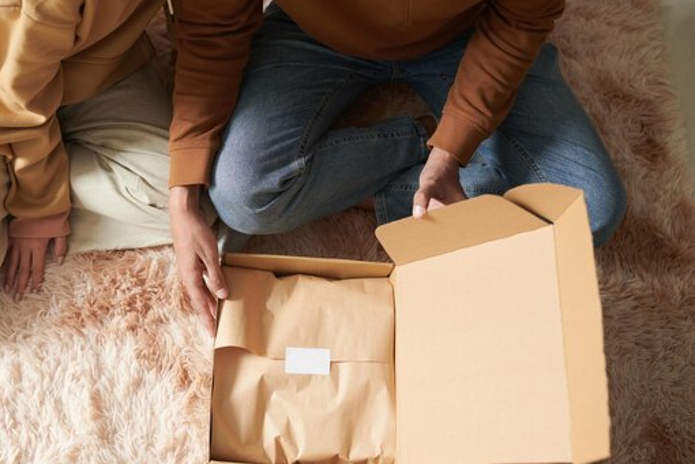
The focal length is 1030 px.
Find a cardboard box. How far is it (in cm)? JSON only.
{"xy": [468, 337], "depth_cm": 133.0}
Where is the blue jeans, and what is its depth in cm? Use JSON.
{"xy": [393, 152], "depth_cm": 152.9}
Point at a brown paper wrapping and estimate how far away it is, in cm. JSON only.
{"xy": [300, 399], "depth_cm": 140.8}
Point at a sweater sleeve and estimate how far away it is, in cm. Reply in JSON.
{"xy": [21, 93], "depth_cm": 132.5}
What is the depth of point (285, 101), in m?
1.473
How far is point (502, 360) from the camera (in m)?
1.307
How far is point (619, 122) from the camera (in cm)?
168.9
